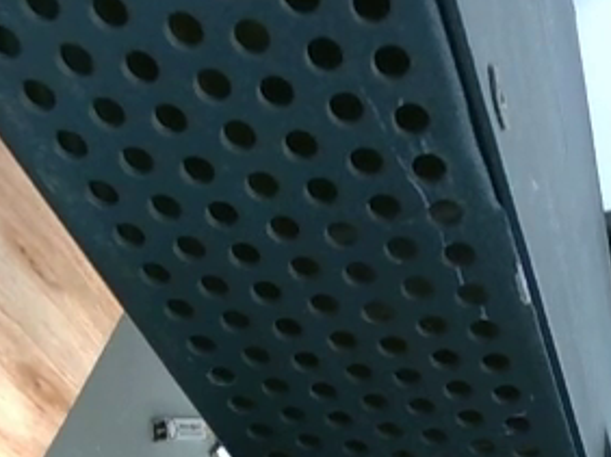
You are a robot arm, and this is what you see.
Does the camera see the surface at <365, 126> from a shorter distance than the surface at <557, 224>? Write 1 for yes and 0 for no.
1
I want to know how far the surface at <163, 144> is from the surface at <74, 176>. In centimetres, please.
1.0 centimetres
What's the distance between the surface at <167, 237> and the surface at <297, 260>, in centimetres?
1.3 centimetres
